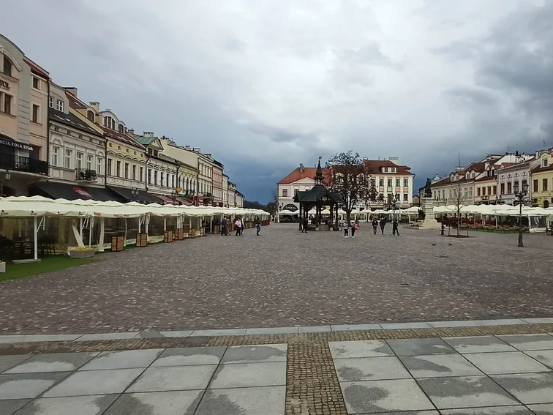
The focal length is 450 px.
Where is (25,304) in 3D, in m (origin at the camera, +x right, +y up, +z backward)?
(-5.33, -2.08, -10.49)

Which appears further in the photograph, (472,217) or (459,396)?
(472,217)

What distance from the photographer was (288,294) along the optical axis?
10951mm

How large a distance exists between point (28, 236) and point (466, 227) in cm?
3972

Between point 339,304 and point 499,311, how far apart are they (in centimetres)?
327

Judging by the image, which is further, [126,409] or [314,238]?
[314,238]

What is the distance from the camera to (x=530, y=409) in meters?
4.02

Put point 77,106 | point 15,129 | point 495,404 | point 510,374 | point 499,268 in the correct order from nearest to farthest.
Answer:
point 495,404 < point 510,374 < point 499,268 < point 15,129 < point 77,106

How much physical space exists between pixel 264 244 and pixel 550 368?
78.7ft

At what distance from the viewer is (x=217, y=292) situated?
1148cm

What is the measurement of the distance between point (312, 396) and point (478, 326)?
4.08 metres

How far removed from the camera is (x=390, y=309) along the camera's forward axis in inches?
350

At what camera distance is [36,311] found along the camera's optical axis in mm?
9682

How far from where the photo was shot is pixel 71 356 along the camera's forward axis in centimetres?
642

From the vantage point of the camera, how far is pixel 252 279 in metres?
13.6

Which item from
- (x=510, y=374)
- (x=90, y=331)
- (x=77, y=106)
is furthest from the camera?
(x=77, y=106)

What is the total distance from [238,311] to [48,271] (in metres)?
9.85

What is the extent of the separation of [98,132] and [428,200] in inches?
1407

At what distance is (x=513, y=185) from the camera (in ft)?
201

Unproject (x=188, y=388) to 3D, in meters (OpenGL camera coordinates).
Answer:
(-0.93, -1.97, -5.07)

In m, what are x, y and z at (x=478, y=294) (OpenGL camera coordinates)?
(4.87, -2.11, -10.31)

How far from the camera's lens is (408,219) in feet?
254
